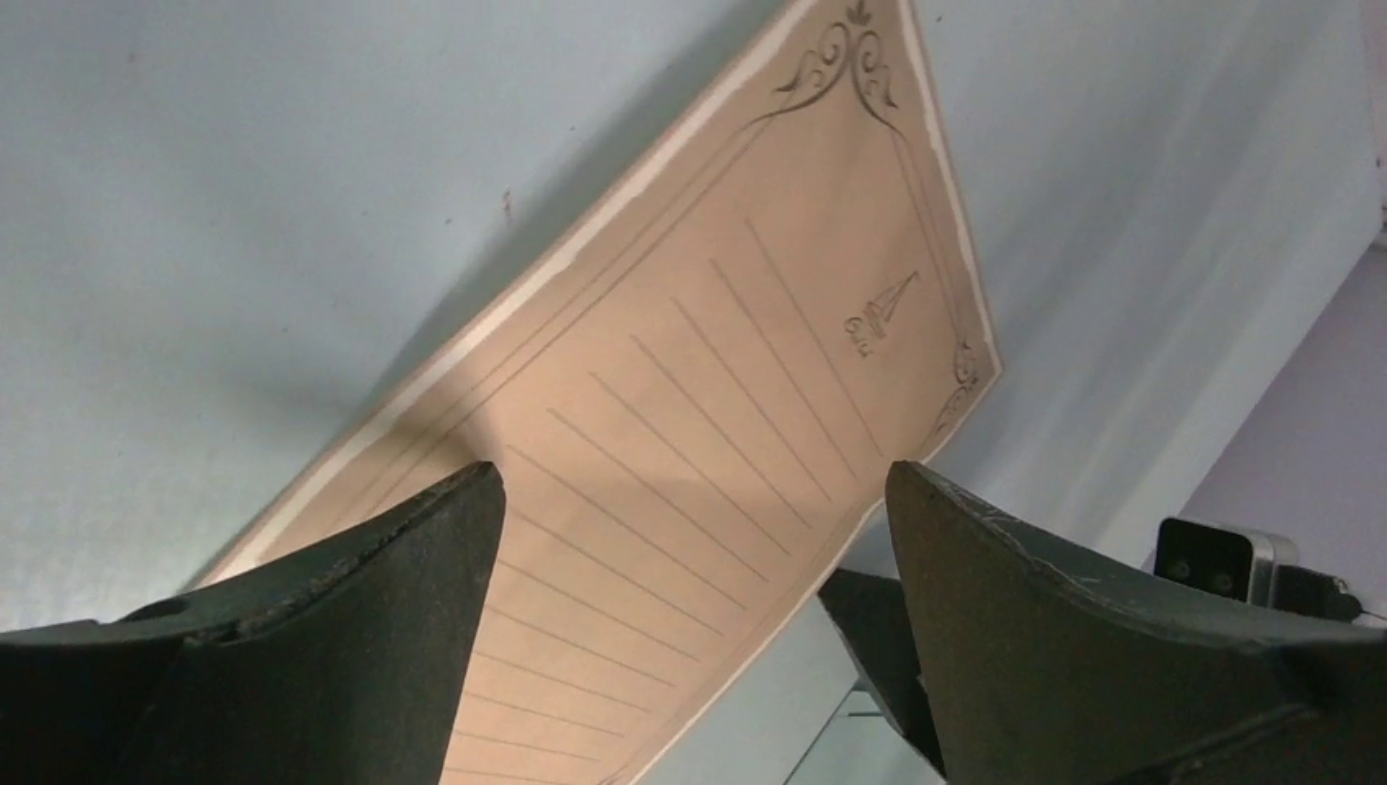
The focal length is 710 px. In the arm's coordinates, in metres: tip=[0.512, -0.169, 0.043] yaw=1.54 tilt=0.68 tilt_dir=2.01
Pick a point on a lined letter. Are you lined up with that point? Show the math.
Lined letter: pixel (704, 375)
Going straight down, the gripper lands at: (618, 417)
Gap right in the picture ~ 0.026 m
Gap up in the picture ~ 0.003 m
Picture right, in the arm's axes = (cos(yaw), sin(yaw)) = (cos(1.54), sin(1.54)) = (0.031, 1.000)
Picture up, in the arm's axes = (-sin(yaw), cos(yaw)) = (-1.000, 0.031)
Move = gap right * picture right + gap up * picture up = 0.026 * (0.031, 1.000) + 0.003 * (-1.000, 0.031) = (-0.002, 0.026) m
Goal = tip + move = (0.512, -0.169) + (-0.002, 0.026) = (0.510, -0.143) m
Length of the move = sqrt((-0.002)**2 + 0.026**2) = 0.026 m
Lined up (within 0.02 m)? 0.026 >= 0.02, so no
